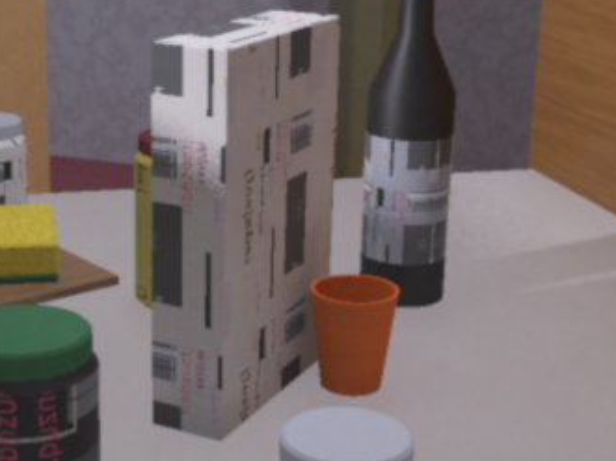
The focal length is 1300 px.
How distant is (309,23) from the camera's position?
36.39 inches

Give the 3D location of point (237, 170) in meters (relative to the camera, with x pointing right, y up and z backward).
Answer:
(-0.046, 0.039, -0.845)

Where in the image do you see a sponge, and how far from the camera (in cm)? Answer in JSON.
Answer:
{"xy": [10, 246], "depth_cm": 92.9}

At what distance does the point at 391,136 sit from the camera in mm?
1107

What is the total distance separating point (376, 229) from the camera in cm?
113.8

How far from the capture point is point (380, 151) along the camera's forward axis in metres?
1.117

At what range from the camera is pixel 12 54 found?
2.134 meters

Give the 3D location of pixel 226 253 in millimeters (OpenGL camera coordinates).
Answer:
(-54, -15, -849)

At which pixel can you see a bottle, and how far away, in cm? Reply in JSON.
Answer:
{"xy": [410, 149], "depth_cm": 110.6}

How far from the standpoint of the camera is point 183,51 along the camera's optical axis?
0.820 m

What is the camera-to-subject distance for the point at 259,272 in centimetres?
90.1

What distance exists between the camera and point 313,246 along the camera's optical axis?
98.3cm
